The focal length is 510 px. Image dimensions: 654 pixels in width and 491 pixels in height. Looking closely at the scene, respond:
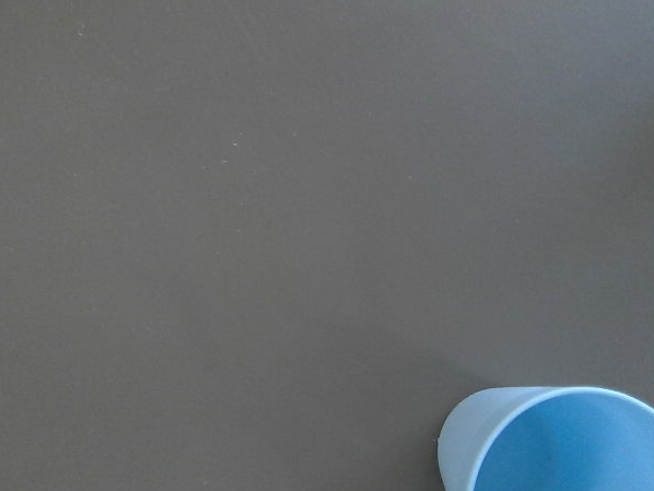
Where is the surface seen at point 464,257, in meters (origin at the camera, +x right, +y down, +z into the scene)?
(0.066, 0.006, 0.243)

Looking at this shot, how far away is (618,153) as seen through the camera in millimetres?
251

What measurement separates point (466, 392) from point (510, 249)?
0.07 meters

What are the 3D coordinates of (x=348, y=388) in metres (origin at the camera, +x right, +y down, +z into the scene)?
(0.010, 0.066, 0.233)

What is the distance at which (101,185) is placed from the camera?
24.7cm

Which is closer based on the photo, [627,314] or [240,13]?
[627,314]

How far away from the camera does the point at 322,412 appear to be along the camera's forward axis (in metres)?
0.23

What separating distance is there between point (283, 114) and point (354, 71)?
42 mm

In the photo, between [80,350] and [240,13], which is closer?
[80,350]

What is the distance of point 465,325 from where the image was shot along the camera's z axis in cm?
23.8

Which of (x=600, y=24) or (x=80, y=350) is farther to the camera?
(x=600, y=24)

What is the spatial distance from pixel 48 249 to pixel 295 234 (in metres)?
0.12

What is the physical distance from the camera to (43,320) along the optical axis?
0.24 meters

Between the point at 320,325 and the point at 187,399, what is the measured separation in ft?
0.23

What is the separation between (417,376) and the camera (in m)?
0.23

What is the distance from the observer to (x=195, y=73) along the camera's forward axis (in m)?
0.26

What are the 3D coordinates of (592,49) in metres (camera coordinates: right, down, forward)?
(0.137, -0.101, 0.260)

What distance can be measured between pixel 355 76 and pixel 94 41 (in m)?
0.13

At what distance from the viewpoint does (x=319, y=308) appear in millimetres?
238

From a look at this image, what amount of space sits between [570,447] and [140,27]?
0.29m

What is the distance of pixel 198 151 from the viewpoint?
0.25 metres
